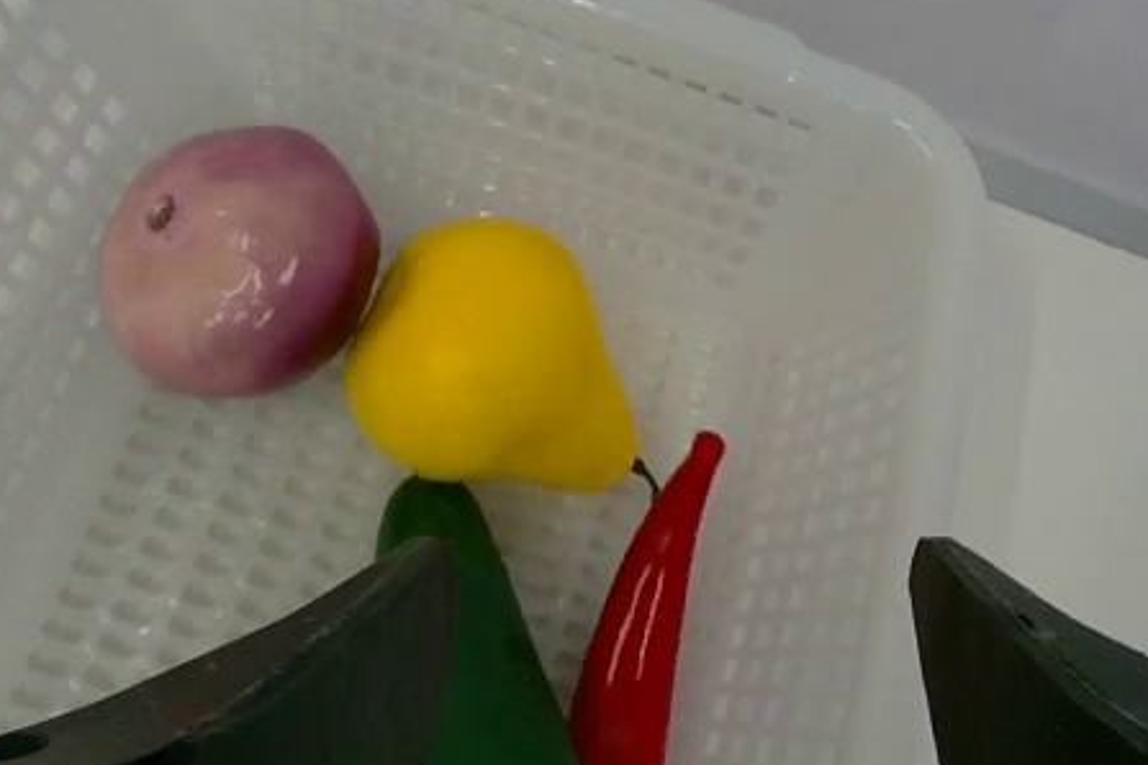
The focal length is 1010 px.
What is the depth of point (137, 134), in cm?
28.5
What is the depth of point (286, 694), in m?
0.09
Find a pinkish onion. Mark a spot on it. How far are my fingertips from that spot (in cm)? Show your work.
Where the fingertips would meet: at (680, 558), depth ≈ 14.9 cm
Pinkish onion: at (240, 247), depth ≈ 25.7 cm
Forward = object depth - fingertip depth = 25.7 - 14.9 = 10.8 cm
Right of the fingertips ≈ -11.6 cm
Down from the fingertips ≈ -6.5 cm
Total distance = √(forward² + right² + down²) = √(10.8² + (-11.6)² + (-6.5)²) = 17.1 cm
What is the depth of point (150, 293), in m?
0.26
